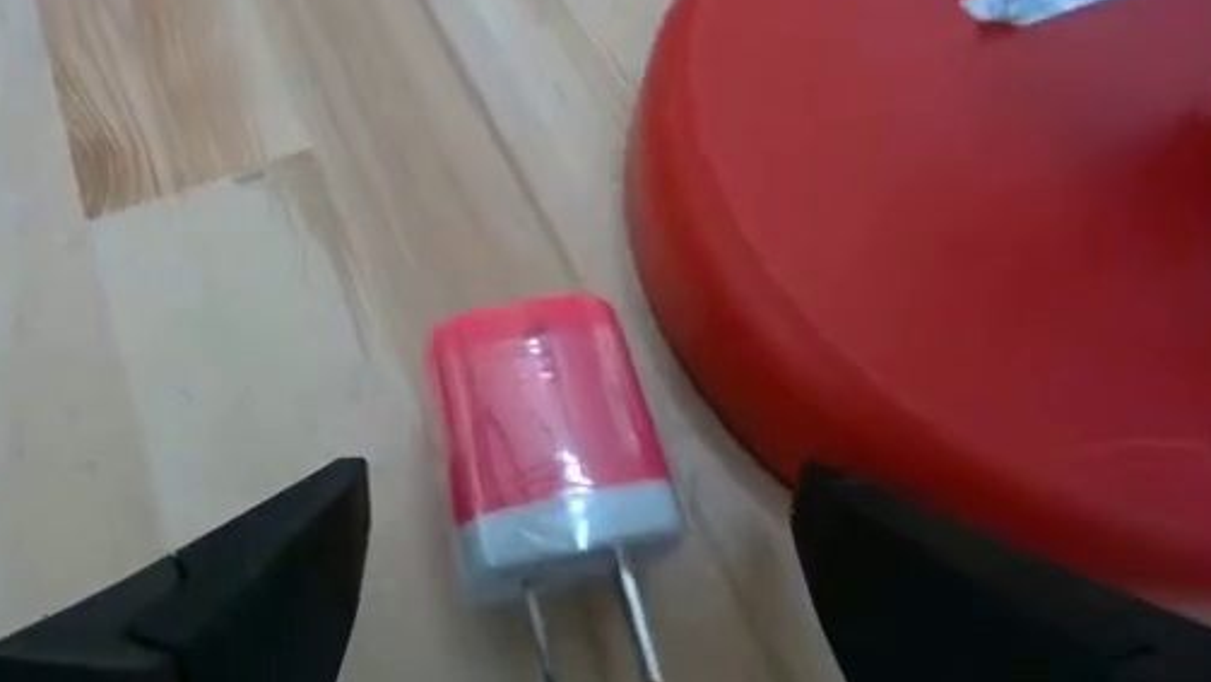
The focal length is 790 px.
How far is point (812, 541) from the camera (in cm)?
10.2
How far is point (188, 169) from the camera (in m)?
0.15
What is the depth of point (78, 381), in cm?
13.2
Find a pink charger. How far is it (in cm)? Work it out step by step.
Location: (547, 444)
Endpoints: (453, 519), (671, 479)
Size in the image = sqrt((671 - 453)**2 + (519 - 479)**2) = 222 px
Real size ~ 2.7 cm
Depth = focal length * real size / size in the image = 790 * 2.7 / 222 = 9.6 cm
